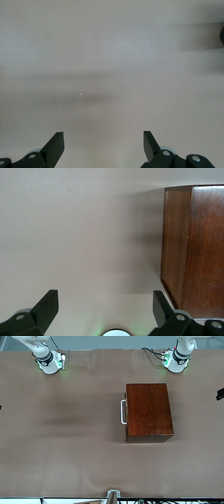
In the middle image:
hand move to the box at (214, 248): Right by 0.240 m, up by 0.018 m, forward by 0.212 m.
